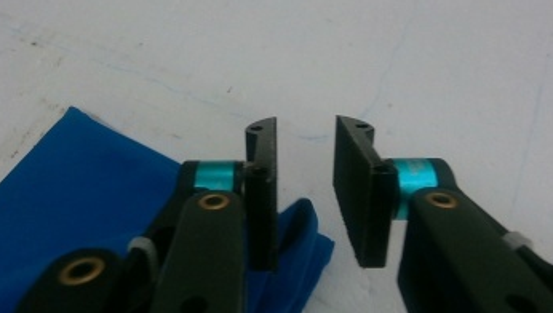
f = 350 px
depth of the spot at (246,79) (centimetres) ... 20
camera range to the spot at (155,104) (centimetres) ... 20
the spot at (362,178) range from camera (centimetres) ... 9
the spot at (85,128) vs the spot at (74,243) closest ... spot at (74,243)
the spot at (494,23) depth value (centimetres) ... 19
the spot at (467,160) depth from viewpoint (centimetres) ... 16
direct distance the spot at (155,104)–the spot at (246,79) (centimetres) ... 5
